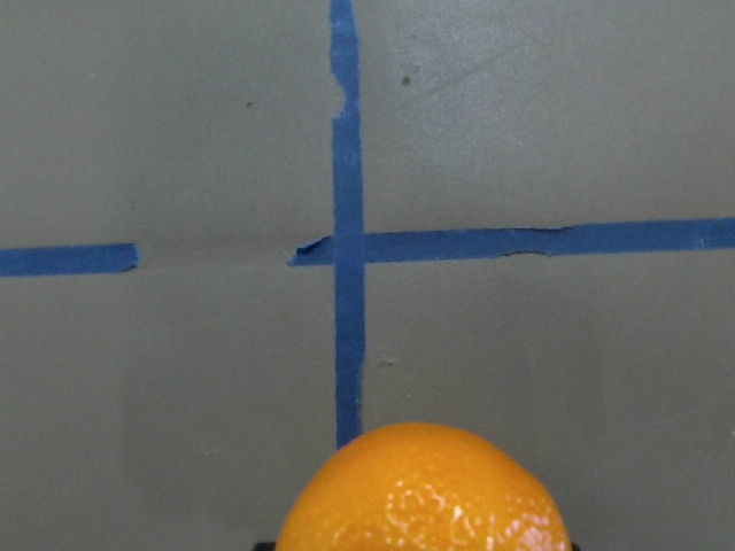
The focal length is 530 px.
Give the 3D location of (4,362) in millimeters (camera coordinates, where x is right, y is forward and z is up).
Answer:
(-126, 183, -31)

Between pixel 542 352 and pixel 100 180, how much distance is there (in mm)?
163

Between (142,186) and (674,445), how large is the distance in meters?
0.195

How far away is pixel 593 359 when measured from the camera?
6.63 inches

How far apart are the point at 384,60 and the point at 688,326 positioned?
0.134 meters

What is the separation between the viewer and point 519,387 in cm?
16.9

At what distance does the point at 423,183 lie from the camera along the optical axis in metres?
0.179

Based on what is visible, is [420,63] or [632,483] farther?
[420,63]

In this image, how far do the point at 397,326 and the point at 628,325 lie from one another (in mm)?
73

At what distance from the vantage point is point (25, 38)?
0.647 feet

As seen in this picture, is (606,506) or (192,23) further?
(192,23)

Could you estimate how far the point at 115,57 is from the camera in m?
0.194

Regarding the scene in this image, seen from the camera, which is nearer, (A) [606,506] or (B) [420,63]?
(A) [606,506]

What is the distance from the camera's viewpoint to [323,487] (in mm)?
132

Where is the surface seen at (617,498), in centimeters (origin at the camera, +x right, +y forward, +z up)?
(7.6, 16.3, -6.9)

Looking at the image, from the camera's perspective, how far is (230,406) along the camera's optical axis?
0.575 feet

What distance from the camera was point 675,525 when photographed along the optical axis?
0.161 m

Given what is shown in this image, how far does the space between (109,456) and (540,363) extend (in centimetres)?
14.5

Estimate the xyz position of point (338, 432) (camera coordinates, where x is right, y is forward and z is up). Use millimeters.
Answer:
(-10, 172, -51)

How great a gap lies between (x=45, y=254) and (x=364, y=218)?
0.113m

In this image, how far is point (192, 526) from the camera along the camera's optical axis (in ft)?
0.562
